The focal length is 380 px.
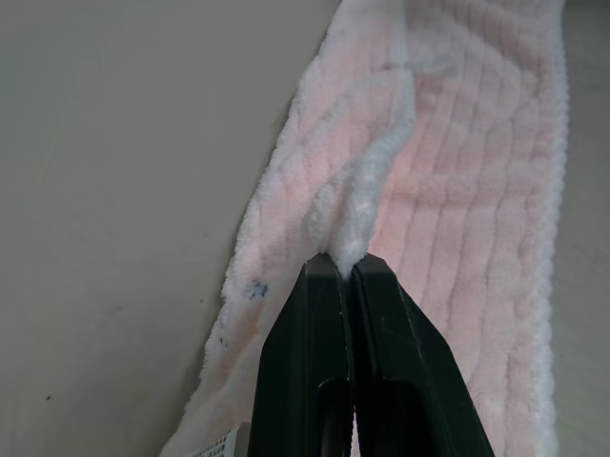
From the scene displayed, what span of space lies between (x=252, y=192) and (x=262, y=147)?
37 mm

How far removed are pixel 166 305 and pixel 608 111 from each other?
25.9 centimetres

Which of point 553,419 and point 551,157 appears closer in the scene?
point 553,419

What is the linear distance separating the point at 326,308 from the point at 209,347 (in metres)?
0.096

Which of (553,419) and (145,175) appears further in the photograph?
(145,175)

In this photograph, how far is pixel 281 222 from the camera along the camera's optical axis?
0.587 feet

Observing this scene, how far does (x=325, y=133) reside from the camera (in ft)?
0.694

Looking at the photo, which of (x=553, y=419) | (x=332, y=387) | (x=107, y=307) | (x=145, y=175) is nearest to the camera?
(x=332, y=387)

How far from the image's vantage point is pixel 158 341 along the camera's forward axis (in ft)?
0.509

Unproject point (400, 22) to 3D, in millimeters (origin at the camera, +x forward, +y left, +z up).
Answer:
(295, -76, 165)

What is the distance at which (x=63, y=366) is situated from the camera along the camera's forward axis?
6.04 inches

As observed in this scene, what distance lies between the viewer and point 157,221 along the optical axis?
0.646 ft

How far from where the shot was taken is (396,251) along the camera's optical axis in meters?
0.164

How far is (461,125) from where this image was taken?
0.215 metres

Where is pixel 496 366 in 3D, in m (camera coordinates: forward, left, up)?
(0.133, -0.068, -0.049)

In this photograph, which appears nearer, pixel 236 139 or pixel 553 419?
pixel 553 419

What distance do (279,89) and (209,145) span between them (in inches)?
2.67

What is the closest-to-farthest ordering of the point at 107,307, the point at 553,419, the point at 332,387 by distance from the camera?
the point at 332,387 < the point at 553,419 < the point at 107,307

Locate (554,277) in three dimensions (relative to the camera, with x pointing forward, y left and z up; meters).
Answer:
(0.153, -0.102, -0.020)

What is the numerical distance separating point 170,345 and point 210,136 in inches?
5.30

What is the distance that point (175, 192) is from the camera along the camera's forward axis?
20.8cm

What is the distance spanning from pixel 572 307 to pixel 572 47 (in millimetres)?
206

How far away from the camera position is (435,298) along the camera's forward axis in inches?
5.89
